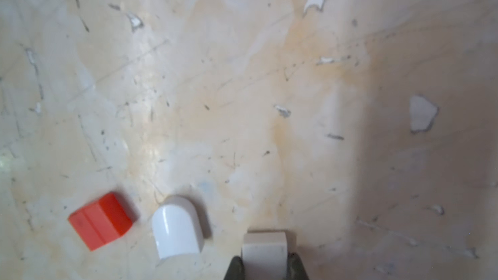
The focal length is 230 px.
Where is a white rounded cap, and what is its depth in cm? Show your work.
Location: (175, 220)
Opposite edges: (168, 197), (182, 253)
Size in the image = √((182 − 168)² + (253 − 197)²) = 58 px
Physical size ≈ 2.2 cm
Distance from the camera = focal length × physical size / size in the image = 230 × 2.2 / 58 = 8.7 cm
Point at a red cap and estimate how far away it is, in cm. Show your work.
Location: (101, 221)
Opposite edges: (89, 204), (112, 240)
Size in the image = √((112 − 89)² + (240 − 204)²) = 43 px
Physical size ≈ 1.6 cm
Distance from the camera = focal length × physical size / size in the image = 230 × 1.6 / 43 = 8.6 cm
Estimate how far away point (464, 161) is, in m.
0.089
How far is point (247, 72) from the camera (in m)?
0.082
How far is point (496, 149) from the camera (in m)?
0.088
